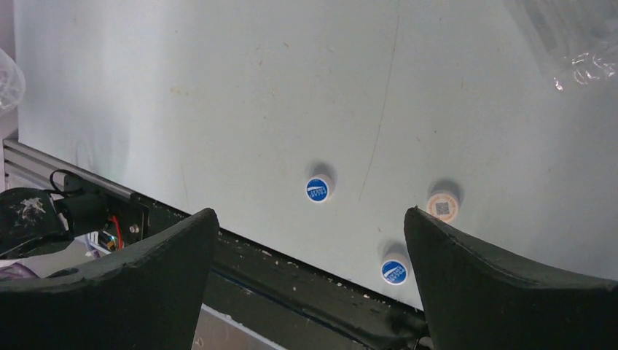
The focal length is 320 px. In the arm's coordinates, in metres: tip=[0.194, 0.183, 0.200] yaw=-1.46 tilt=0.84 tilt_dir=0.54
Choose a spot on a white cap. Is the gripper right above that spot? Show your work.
White cap: pixel (321, 187)
Spot straight below the gripper: (392, 167)
Gap right in the image ≈ -0.072 m
Gap up in the image ≈ -0.023 m
Image right, in the arm's axes = (cos(yaw), sin(yaw)) = (cos(-1.46), sin(-1.46)) = (0.111, -0.994)
Image up, in the arm's axes = (-sin(yaw), cos(yaw)) = (0.994, 0.111)
Move = gap right × image right + gap up × image up = -0.072 × (0.111, -0.994) + (-0.023) × (0.994, 0.111) = (-0.031, 0.069) m
Goal = tip + move = (0.194, 0.183) + (-0.031, 0.069) = (0.163, 0.252) m
Distance to move = √((-0.031)² + 0.069²) = 0.076 m
Lined up (within 0.02 m)? 0.076 ≥ 0.02, so no
